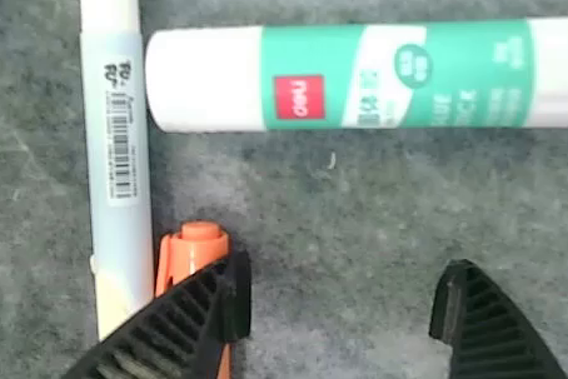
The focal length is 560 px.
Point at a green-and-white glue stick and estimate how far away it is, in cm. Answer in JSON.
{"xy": [532, 71], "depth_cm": 9.7}
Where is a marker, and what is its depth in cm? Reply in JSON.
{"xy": [113, 69], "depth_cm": 11.4}
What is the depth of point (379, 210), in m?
0.122
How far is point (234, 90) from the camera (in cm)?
10.4
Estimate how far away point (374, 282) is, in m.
0.124
